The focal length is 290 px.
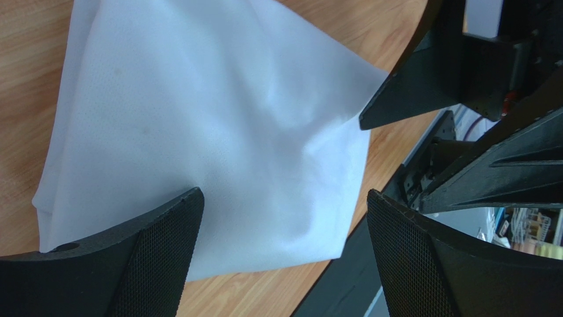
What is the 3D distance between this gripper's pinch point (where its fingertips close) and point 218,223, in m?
0.049

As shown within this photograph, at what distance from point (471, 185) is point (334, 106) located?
0.124 metres

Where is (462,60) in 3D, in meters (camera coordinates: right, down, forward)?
(0.124, -0.070, 0.198)

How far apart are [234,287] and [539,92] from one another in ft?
0.742

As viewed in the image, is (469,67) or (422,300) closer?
(422,300)

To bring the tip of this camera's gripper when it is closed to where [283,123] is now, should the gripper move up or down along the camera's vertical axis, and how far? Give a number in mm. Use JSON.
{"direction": "up", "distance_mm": 46}

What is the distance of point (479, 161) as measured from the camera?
12.2cm

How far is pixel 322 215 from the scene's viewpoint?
0.218 metres

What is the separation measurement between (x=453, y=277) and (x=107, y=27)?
0.542 ft

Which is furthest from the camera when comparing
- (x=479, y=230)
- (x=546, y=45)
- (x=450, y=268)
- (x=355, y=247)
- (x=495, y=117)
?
(x=479, y=230)

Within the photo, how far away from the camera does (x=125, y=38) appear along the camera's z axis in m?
0.134

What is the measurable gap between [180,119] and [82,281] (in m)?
0.105

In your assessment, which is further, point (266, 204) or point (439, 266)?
point (266, 204)

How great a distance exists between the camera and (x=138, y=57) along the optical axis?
139 mm

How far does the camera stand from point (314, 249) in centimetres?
22.0

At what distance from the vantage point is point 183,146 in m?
0.154

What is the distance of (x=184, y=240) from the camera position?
12.2cm

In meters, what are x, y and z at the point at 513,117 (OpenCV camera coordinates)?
(0.093, -0.018, 0.115)

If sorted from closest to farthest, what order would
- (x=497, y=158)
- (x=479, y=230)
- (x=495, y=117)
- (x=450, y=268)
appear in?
(x=450, y=268), (x=497, y=158), (x=495, y=117), (x=479, y=230)

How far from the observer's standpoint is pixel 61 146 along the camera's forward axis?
138mm

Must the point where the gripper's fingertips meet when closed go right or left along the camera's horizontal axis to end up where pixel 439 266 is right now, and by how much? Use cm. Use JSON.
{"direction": "right", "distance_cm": 4.3}

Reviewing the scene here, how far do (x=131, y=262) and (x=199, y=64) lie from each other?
11.6 cm

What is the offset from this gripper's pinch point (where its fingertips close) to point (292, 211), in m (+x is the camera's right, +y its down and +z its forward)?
(0.006, 0.017, 0.052)

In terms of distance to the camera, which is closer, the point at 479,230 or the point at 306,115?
the point at 306,115

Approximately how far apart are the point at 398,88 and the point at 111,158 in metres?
0.185

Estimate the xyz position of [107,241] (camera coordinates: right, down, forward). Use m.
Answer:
(-0.051, 0.023, 0.081)

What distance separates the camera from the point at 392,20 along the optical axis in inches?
13.64
